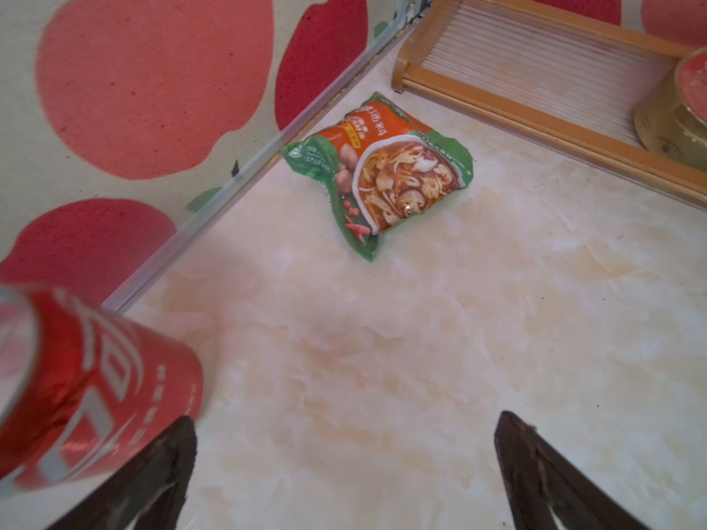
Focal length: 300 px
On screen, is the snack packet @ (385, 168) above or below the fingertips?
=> Above.
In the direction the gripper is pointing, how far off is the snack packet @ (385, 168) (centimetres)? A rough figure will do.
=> 18 cm.
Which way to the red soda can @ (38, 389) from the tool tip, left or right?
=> Left.
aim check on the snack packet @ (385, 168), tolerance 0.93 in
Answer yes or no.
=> No.
